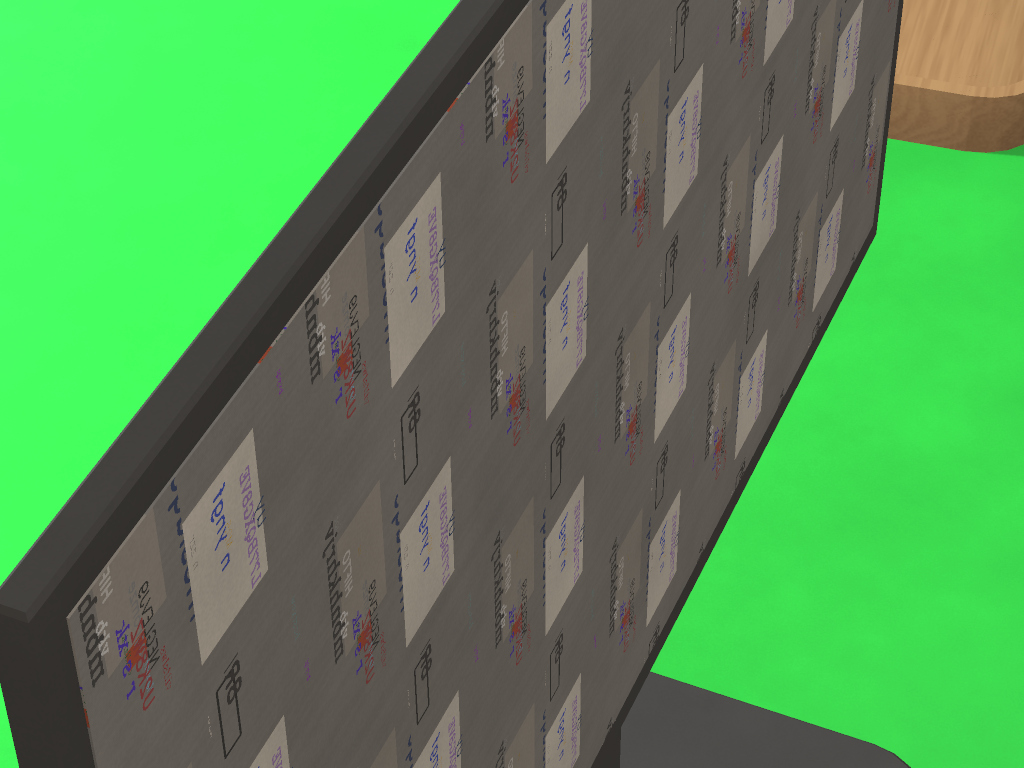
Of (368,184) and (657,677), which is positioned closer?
(368,184)

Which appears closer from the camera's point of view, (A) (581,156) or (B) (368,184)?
(B) (368,184)

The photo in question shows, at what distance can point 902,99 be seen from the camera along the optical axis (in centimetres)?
114.7

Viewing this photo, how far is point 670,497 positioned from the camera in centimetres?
74.5

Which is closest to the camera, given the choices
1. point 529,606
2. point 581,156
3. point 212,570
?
point 212,570

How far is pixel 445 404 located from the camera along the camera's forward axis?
0.532m

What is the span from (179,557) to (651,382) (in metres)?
0.280

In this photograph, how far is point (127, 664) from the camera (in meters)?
0.418

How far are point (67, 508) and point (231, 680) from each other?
0.076 meters

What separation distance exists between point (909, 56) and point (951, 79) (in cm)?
2.6

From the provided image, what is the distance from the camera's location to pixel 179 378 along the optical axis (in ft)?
1.375

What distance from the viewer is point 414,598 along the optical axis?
1.798ft

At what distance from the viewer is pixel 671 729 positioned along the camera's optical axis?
2.949ft

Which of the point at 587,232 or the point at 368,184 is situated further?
the point at 587,232

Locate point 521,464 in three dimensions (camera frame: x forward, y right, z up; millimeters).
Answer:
(595, 2, -19)

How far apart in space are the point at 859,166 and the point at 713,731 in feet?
0.675

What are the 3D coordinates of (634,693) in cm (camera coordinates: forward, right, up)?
(77.3, 3.7, -9.5)

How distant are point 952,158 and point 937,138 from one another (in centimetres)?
1.2

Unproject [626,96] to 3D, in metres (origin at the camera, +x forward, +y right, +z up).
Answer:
(0.593, 0.027, 0.067)

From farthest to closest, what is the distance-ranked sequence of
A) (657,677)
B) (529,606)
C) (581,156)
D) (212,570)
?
(657,677), (529,606), (581,156), (212,570)

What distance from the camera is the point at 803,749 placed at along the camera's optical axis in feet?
2.926

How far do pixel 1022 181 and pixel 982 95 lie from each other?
43 mm

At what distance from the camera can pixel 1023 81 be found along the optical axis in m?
1.143
